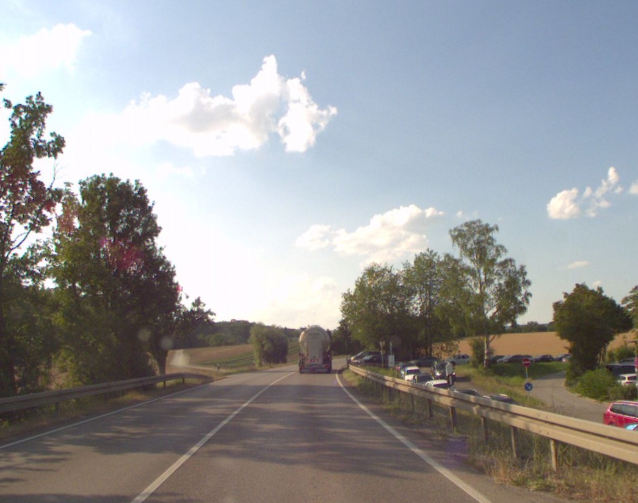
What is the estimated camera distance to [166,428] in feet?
39.5

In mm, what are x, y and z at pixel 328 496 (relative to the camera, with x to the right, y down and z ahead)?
(99, 2562, 5985)

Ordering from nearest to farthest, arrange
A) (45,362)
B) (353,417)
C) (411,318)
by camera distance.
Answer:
(353,417)
(45,362)
(411,318)

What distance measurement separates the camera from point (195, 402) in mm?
19038

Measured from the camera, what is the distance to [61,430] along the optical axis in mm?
11982

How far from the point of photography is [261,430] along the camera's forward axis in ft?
37.3

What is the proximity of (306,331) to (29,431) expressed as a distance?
115ft

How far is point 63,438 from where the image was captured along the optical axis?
1087 centimetres

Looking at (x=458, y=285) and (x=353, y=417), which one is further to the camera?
(x=458, y=285)

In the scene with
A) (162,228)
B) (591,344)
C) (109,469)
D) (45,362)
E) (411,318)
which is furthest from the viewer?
(411,318)

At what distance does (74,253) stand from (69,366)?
17.2ft

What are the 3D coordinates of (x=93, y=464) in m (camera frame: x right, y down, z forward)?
(-3.25, 3.00, 7.93)

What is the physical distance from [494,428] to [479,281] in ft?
163

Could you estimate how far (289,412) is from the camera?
49.6ft

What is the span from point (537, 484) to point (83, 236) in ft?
74.8

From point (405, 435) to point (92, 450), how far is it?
5504mm

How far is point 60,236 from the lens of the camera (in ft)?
80.8

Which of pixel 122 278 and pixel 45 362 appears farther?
pixel 122 278

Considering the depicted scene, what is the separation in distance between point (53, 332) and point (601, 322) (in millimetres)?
49570

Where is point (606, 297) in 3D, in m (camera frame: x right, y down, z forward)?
(33.61, 5.74, 72.45)

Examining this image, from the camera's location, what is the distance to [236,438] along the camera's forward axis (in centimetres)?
1038

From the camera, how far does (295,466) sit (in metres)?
7.63

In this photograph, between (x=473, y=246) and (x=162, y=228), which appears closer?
(x=162, y=228)
